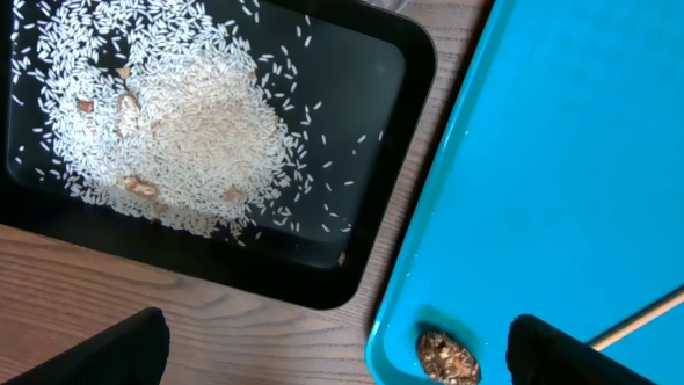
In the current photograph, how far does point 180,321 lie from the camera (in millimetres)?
301

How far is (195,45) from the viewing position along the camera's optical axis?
23.7 centimetres

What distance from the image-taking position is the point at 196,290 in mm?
292

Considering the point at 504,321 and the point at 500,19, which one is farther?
the point at 504,321

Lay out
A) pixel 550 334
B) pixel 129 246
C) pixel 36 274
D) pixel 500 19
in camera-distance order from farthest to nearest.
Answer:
pixel 36 274, pixel 129 246, pixel 500 19, pixel 550 334

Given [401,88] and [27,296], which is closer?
[401,88]

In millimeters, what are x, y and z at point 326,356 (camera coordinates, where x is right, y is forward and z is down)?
(-13, 310, 136)

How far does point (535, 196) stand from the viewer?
267mm

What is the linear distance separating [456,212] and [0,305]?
0.36 meters

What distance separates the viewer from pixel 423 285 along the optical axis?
287mm

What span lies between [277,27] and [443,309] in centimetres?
23.5

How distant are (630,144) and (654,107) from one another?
0.03 m

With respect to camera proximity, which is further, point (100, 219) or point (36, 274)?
point (36, 274)

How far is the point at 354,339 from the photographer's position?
305mm

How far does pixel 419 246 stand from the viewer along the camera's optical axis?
27.8cm

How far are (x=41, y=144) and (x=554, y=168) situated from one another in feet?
1.16

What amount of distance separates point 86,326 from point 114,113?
0.18 m

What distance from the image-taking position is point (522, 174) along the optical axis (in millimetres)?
262

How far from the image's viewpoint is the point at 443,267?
283 millimetres

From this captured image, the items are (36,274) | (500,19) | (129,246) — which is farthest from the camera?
(36,274)

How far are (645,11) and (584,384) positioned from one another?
264 millimetres

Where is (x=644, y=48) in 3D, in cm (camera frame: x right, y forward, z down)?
(19.2, 23.9, -9.2)

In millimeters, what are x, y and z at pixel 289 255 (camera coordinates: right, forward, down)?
(-39, 280, 47)
